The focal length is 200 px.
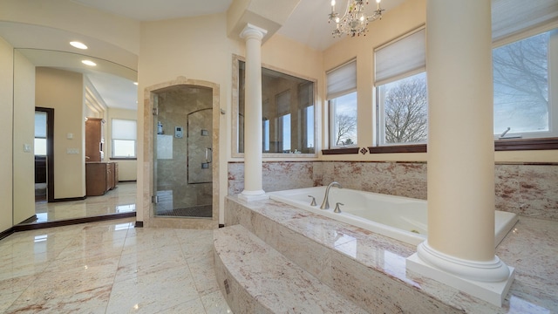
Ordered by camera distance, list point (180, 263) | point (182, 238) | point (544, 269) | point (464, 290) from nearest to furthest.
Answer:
point (464, 290) → point (544, 269) → point (180, 263) → point (182, 238)

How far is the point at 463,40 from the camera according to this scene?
2.41 feet

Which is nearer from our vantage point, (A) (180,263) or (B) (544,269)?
(B) (544,269)

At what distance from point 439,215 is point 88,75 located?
609cm

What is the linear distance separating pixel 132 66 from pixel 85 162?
8.98 feet

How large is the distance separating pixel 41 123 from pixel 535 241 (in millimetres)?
6753

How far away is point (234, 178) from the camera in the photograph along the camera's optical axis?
8.36ft

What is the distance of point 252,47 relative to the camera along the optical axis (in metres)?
2.31

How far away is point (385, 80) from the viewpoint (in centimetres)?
248

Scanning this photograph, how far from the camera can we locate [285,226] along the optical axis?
4.49ft

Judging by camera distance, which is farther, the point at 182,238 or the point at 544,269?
the point at 182,238

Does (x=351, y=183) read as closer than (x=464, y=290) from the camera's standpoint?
No

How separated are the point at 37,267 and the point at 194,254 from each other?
125 cm

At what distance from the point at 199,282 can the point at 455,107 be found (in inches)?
73.5

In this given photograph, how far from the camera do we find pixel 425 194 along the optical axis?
2.06m

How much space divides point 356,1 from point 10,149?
420 cm

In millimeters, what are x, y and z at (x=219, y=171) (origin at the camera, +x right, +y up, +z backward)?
(-763, -184, -2506)

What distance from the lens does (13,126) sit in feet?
8.07

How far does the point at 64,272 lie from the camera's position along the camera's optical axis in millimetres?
1588

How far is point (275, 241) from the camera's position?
145 centimetres

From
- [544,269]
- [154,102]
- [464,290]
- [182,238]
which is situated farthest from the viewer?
[154,102]

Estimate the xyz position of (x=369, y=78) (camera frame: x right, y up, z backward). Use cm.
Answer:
(121, 106, -262)

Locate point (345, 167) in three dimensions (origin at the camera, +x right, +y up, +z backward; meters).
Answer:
(0.97, -0.15, -2.86)
